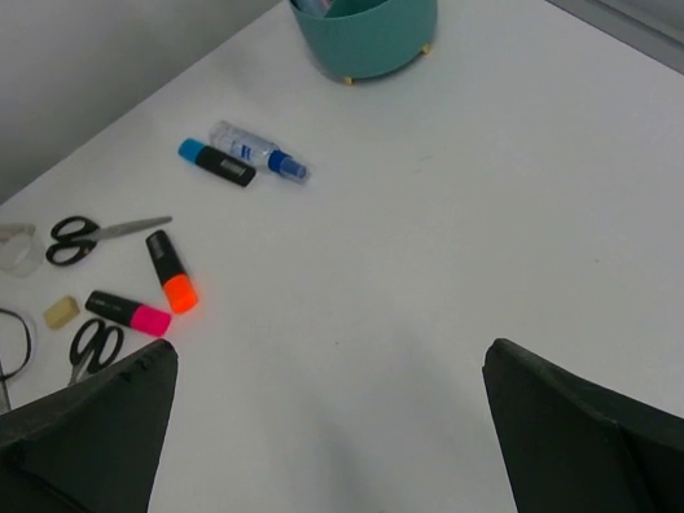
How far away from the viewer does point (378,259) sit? approx. 45.6 cm
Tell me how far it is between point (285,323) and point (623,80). approx. 38.1 cm
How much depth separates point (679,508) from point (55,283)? approx. 49.3 cm
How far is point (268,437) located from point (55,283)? approx. 32.2 cm
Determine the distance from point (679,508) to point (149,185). approx. 59.7 cm
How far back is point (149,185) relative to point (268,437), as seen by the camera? approx. 18.1 cm
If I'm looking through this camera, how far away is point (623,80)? approx. 47.2 cm
